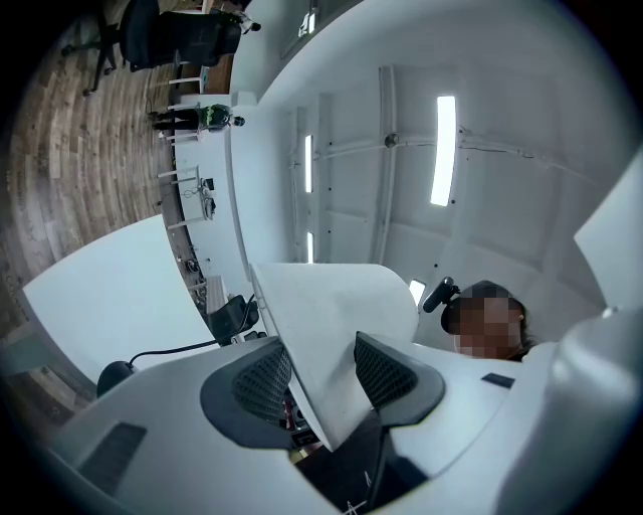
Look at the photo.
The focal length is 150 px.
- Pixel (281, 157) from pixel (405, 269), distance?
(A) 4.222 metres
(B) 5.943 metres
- (A) 4.222 metres
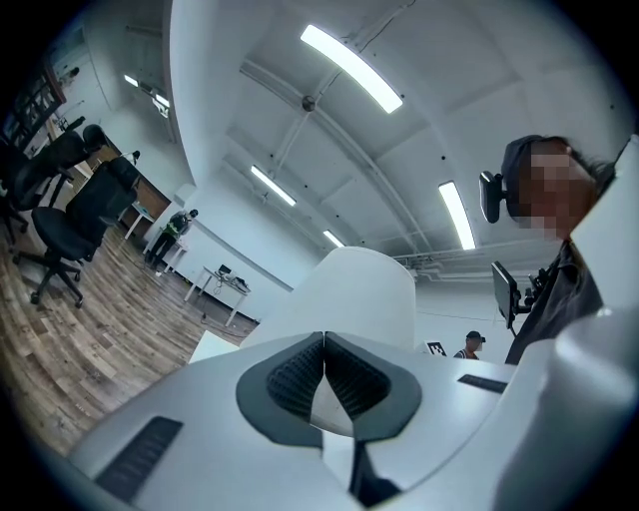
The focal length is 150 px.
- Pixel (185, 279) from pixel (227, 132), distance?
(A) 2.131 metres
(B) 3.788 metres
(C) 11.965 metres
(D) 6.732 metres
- (B) 3.788 metres
